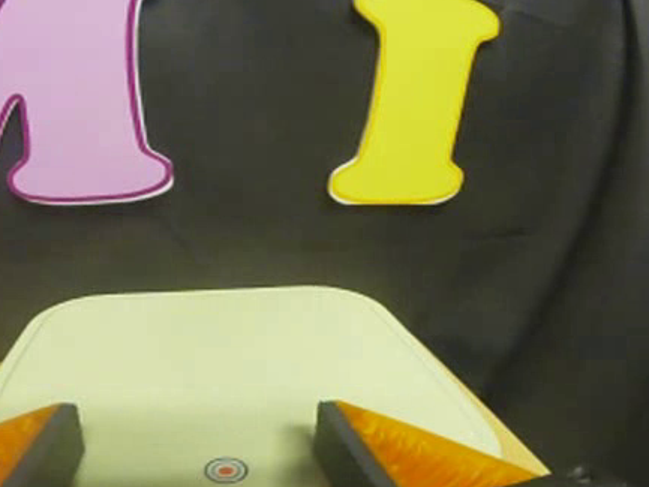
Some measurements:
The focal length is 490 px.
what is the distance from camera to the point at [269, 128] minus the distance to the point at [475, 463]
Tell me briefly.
About 32.4cm.
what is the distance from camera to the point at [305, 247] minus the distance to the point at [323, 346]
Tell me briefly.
About 28.8cm.
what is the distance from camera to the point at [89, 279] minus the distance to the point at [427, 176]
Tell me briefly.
About -8.2cm.
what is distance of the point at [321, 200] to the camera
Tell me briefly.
Maybe 51.1cm.
